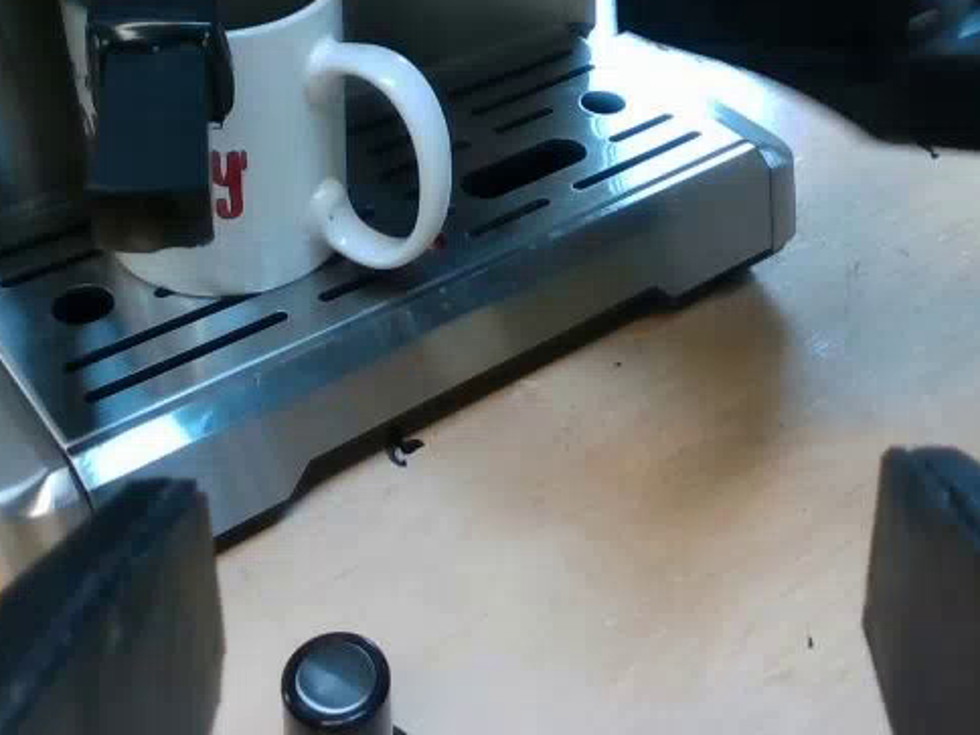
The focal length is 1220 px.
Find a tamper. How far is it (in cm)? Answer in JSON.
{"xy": [337, 679], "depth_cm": 27.7}
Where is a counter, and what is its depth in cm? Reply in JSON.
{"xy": [711, 430], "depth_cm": 43.8}
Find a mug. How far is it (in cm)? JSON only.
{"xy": [256, 148], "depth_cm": 35.8}
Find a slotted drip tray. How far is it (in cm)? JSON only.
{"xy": [652, 179], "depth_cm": 45.6}
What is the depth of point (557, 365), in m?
0.458
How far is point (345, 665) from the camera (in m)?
0.280
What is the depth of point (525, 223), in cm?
43.1
